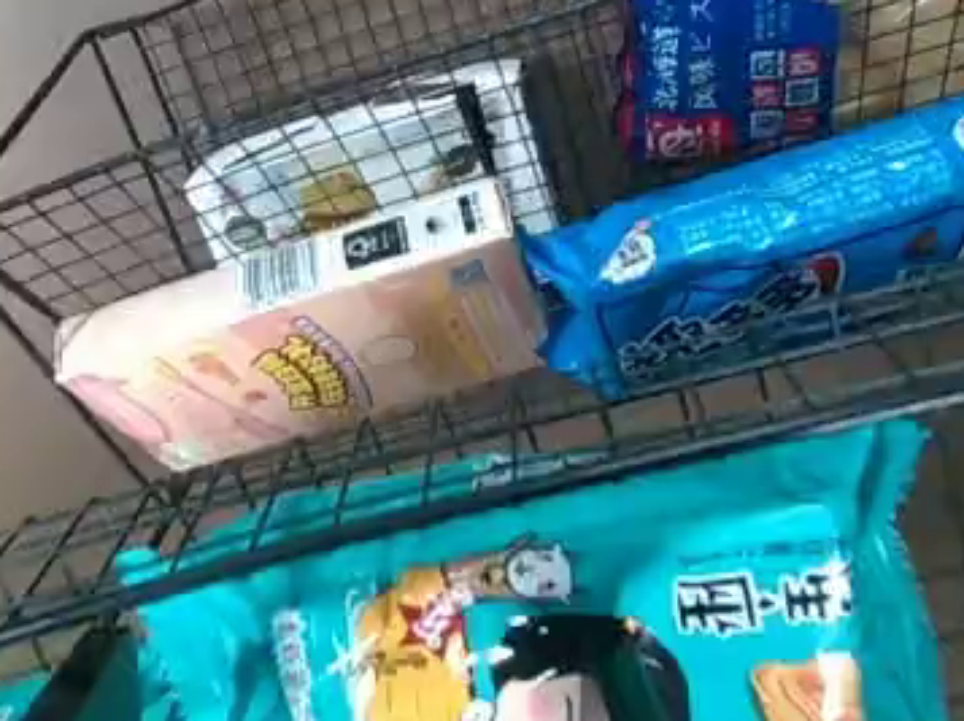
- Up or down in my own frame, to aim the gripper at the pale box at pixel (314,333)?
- Up
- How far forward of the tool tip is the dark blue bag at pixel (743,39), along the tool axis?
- Approximately 28.3 cm
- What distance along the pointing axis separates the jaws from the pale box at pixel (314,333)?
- Approximately 18.2 cm
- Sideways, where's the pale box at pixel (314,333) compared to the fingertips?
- Left 2.6 cm
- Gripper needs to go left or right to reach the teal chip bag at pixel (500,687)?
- Right
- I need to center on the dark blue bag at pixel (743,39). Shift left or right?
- Right
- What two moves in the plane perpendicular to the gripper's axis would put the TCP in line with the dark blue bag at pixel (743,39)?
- Right 13.7 cm, then up 12.7 cm
